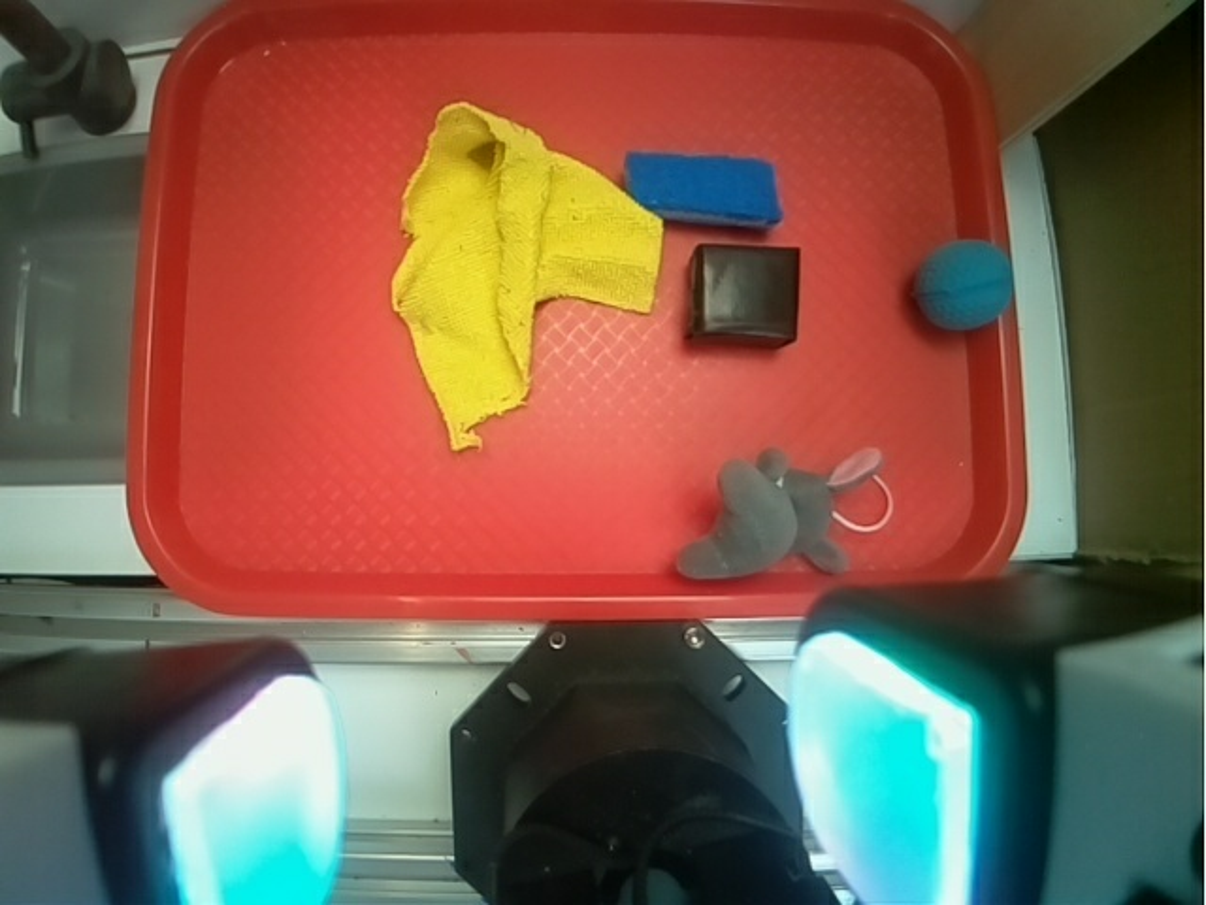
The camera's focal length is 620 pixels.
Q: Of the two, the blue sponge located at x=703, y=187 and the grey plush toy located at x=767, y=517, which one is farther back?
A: Ranking the blue sponge located at x=703, y=187 and the grey plush toy located at x=767, y=517 by depth, the farther comes out as the blue sponge.
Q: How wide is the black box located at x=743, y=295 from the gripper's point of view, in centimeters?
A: To grasp the black box located at x=743, y=295, the gripper must open about 4.8 cm.
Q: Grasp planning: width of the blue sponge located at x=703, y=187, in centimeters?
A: The blue sponge located at x=703, y=187 is roughly 3.1 cm across.
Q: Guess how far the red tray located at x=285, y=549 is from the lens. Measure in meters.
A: Along the camera's viewing axis, the red tray located at x=285, y=549 is 0.289 m out.
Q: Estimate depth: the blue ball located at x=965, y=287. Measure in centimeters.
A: Seen from the camera, the blue ball located at x=965, y=287 lies at a depth of 26.4 cm.
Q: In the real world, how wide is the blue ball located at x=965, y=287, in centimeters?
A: The true width of the blue ball located at x=965, y=287 is 4.1 cm.
